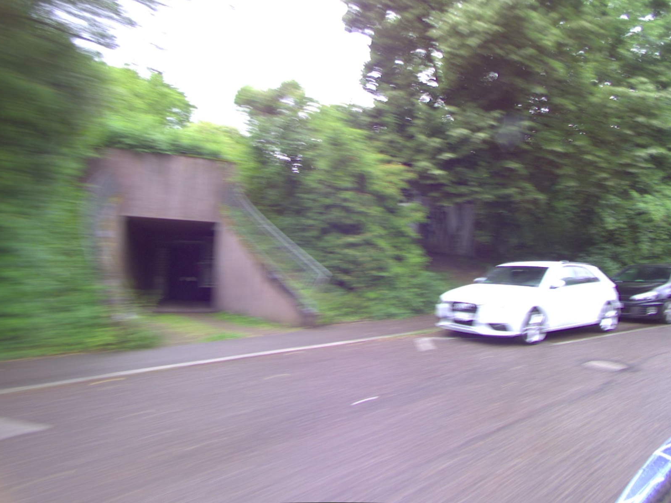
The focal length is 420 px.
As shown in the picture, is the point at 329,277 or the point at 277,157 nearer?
the point at 329,277

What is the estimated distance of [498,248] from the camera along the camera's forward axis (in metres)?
16.0

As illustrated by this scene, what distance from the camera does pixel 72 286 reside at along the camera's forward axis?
783 centimetres

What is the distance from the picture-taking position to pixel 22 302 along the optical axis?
5857 mm

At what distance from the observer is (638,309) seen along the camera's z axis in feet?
32.1

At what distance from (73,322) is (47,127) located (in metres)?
3.38

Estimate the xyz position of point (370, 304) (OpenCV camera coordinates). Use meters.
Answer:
(0.84, 1.21, 9.91)

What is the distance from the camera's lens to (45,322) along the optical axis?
6261 millimetres

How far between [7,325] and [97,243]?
223 cm

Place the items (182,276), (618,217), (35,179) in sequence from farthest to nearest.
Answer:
(182,276)
(618,217)
(35,179)

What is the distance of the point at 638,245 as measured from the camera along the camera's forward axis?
17.0 m

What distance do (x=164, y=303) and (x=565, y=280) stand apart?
635 inches

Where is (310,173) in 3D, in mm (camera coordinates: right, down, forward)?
(-695, -2097, 11640)

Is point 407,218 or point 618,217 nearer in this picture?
point 407,218

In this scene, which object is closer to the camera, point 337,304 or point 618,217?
point 337,304

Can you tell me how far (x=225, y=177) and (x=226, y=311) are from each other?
19.3 ft

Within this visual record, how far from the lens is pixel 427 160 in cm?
1111

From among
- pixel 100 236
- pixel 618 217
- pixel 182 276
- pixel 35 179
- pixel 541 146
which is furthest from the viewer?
pixel 182 276

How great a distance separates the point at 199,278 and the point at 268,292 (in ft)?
40.3

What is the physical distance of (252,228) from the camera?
13.2 m

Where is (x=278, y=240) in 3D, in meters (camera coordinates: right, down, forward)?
(-1.79, -0.32, 13.13)

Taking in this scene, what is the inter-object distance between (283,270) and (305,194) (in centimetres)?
220

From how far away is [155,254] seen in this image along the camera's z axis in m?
21.3
